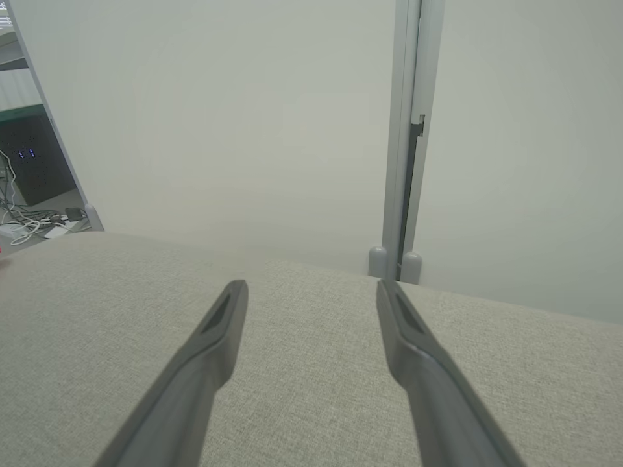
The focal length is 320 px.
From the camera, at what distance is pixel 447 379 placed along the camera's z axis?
2.69 inches

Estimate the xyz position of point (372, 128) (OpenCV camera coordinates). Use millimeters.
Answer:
(108, -185, 589)

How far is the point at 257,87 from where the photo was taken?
64.3 cm

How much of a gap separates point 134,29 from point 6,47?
0.86 metres

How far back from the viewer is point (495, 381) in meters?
0.23

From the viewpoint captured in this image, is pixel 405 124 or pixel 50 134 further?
pixel 50 134

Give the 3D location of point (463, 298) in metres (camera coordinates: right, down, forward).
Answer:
(0.165, 0.072, 0.347)

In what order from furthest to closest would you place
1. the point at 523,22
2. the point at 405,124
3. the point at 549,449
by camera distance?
1. the point at 405,124
2. the point at 523,22
3. the point at 549,449

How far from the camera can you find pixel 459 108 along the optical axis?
0.52 m

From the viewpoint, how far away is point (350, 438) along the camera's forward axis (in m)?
0.19

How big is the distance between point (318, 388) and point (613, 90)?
540 millimetres

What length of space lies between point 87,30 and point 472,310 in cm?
96.6

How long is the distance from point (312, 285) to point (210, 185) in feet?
1.75

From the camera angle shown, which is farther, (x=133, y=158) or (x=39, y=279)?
(x=133, y=158)

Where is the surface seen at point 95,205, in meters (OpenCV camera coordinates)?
(-0.711, -0.090, 1.042)

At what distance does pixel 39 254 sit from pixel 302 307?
1.465 feet

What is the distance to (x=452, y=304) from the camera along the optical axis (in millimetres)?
330

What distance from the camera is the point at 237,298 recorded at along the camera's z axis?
9.4 cm

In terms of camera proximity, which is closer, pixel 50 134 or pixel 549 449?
pixel 549 449

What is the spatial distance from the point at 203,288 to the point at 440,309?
10.16 inches

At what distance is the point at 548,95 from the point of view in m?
0.46

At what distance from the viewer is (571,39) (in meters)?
0.43

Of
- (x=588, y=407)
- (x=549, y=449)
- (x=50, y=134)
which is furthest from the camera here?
(x=50, y=134)
